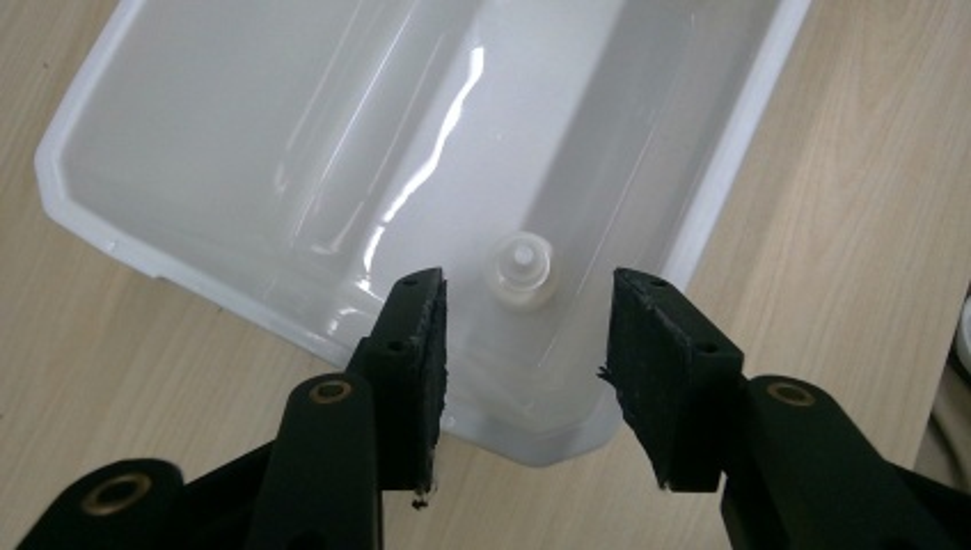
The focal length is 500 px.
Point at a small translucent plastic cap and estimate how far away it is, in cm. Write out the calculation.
Pixel: (520, 273)
Endpoints: (520, 232), (520, 310)
Size in pixels = 310 - 232 = 78 px
Physical size ≈ 4.0 cm
Distance = focal length · physical size / size in pixels = 500 · 4.0 / 78 = 25.6 cm
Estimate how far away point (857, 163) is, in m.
0.25
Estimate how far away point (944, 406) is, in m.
0.31
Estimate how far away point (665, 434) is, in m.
0.08
